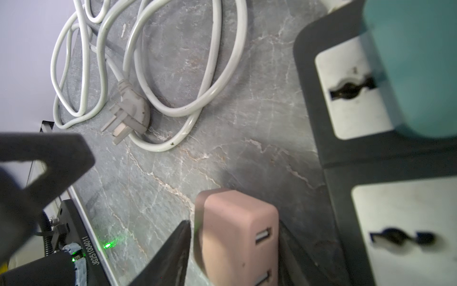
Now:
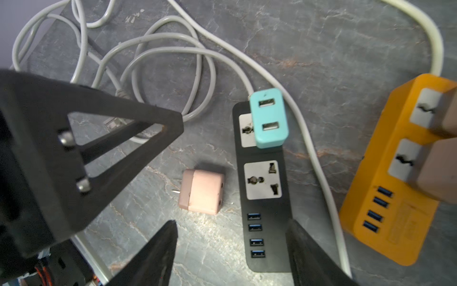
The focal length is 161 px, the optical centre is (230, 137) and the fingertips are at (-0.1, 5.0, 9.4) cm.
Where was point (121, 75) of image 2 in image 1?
[123, 62]
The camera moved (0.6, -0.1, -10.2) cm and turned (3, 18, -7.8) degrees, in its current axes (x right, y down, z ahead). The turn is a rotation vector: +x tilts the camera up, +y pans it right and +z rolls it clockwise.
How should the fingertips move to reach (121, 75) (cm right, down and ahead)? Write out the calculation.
Same point in image 1: (123, 62)
Lens distortion: small
Corrected for the turn = (123, 62) rotated by (-3, -18, 7.8) degrees = (49, 29)
Disparity in x = 49 - 121 = -72 px
Pixels from centre = 49 - 230 = -181 px
Depth = (focal length × move right - pixels from centre × move ahead) / disparity = (161 × 0.6 - (-181) × (-10.2)) / (-72) = (96.6 - 1846.2) / (-72) = -1749.6 / (-72) = 24.3 cm
Right of the camera ≈ -16.4 cm
Down from the camera ≈ -8.8 cm
Offset = (right, down, depth) - fingertips = (-16.4, -8.8, 24.3) - (-0.1, 5.0, 9.4) = (-16.3, -13.8, 14.9) cm
If I closed now, would that point be between the fingertips? no
